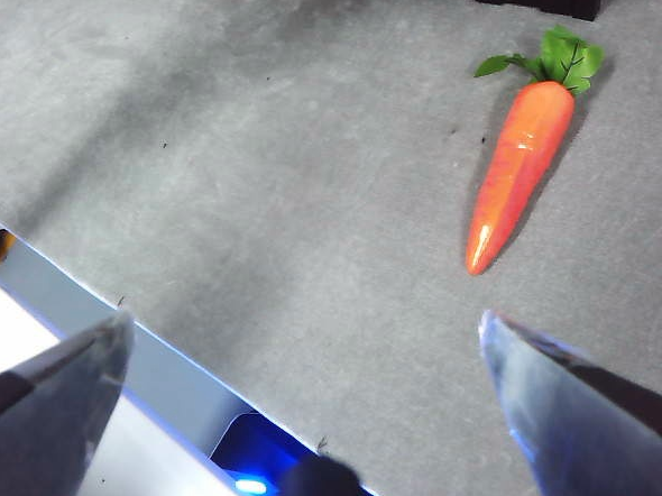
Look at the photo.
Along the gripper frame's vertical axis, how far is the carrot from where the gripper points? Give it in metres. 0.018 m up
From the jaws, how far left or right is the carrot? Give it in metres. 0.151 m right
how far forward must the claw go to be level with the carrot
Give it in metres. Approximately 0.223 m
